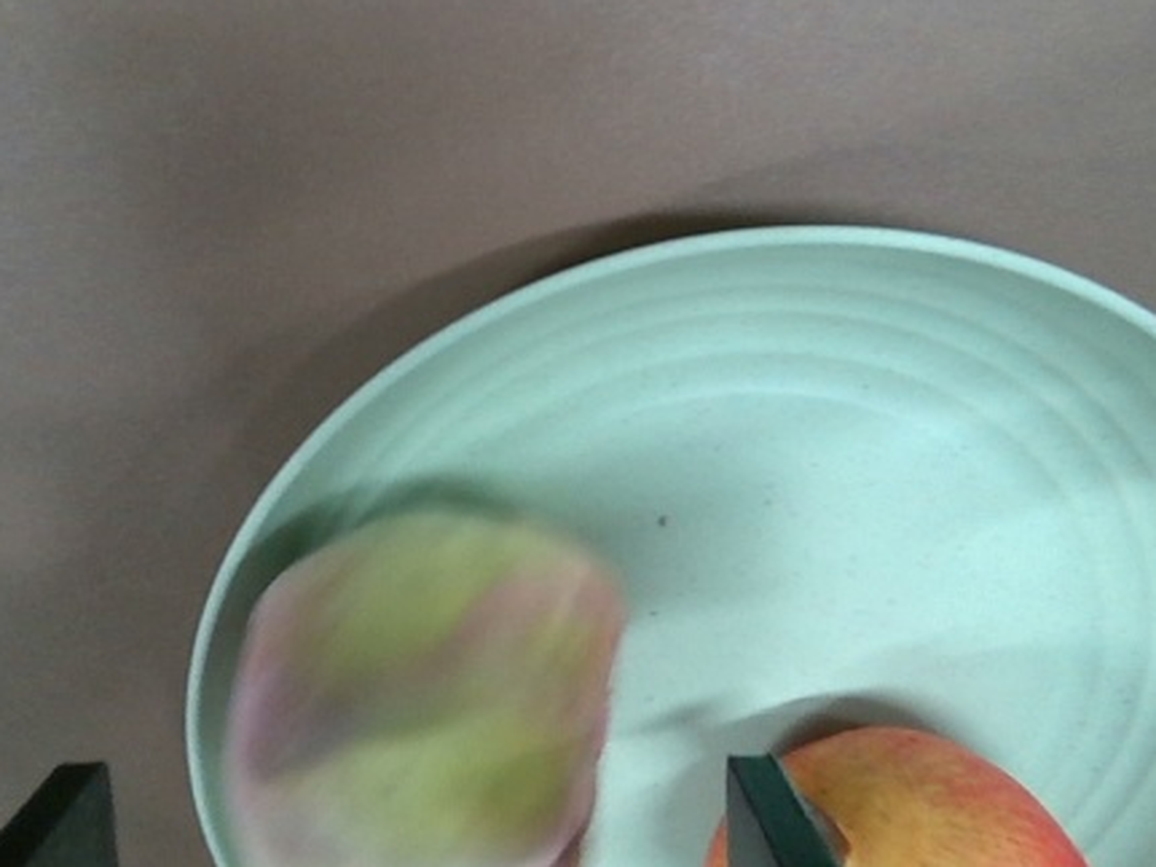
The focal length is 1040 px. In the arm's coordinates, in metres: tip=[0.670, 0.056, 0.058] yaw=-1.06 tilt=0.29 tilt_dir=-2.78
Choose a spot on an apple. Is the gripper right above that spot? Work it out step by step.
Apple: pixel (425, 667)
Going straight down, the gripper lands at: (420, 779)
Gap right in the image ≈ 0.001 m
Gap up in the image ≈ 0.018 m
Image right, in the arm's axes = (cos(yaw), sin(yaw)) = (cos(-1.06), sin(-1.06)) = (0.489, -0.872)
Image up, in the arm's axes = (-sin(yaw), cos(yaw)) = (0.872, 0.489)
Move = gap right × image right + gap up × image up = 0.001 × (0.489, -0.872) + 0.018 × (0.872, 0.489) = (0.016, 0.008) m
New position = tip + move = (0.670, 0.056) + (0.016, 0.008) = (0.686, 0.064) m
Length of the move = √(0.016² + 0.008²) = 0.018 m
Lined up (within 0.02 m)? 0.018 < 0.02, so yes
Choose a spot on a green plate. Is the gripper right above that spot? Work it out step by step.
Green plate: pixel (897, 476)
Going straight down, the gripper lands at: (420, 779)
Gap right in the image ≈ 0.088 m
Gap up in the image ≈ 0.028 m
Image right, in the arm's axes = (cos(yaw), sin(yaw)) = (cos(-1.06), sin(-1.06)) = (0.489, -0.872)
Image up, in the arm's axes = (-sin(yaw), cos(yaw)) = (0.872, 0.489)
Move = gap right × image right + gap up × image up = 0.088 × (0.489, -0.872) + 0.028 × (0.872, 0.489) = (0.067, -0.063) m
New position = tip + move = (0.670, 0.056) + (0.067, -0.063) = (0.737, -0.007) m
Length of the move = √(0.067² + (-0.063)²) = 0.092 m
Lined up (within 0.02 m)? 0.092 ≥ 0.02, so no
